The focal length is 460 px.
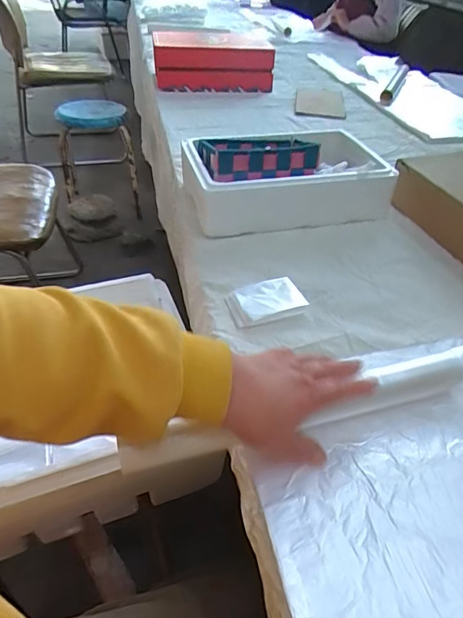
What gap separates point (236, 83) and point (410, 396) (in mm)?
1031

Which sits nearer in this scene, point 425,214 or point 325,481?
point 325,481

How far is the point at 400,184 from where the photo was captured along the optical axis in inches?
29.01

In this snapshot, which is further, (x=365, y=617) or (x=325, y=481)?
(x=325, y=481)

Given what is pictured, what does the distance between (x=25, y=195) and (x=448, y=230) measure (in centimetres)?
98.5

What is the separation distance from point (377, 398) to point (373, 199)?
1.231ft

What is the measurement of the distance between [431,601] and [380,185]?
0.55m

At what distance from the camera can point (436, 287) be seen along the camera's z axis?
2.046 feet

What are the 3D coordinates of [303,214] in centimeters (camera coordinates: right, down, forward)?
(11.3, -14.6, 70.5)

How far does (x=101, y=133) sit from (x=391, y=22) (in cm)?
130.6

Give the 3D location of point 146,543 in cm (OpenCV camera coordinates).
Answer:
(-16.7, 46.4, 91.3)

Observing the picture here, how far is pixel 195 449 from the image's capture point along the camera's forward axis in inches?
16.26

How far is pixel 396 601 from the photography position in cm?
34.0

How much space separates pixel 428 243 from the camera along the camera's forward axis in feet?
2.32

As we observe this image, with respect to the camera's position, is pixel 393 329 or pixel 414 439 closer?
pixel 414 439

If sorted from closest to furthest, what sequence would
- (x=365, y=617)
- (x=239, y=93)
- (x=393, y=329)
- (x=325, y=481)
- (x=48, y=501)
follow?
(x=365, y=617), (x=325, y=481), (x=48, y=501), (x=393, y=329), (x=239, y=93)

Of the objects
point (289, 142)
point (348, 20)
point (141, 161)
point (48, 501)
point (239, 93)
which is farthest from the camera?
point (141, 161)

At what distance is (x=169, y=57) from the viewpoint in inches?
45.95

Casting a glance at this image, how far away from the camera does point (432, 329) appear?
560 millimetres

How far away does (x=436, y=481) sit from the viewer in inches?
16.19

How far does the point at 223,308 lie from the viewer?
1.947 feet

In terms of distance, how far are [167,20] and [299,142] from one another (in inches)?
54.97

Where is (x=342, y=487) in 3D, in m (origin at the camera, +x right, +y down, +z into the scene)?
(0.099, 0.159, 0.405)
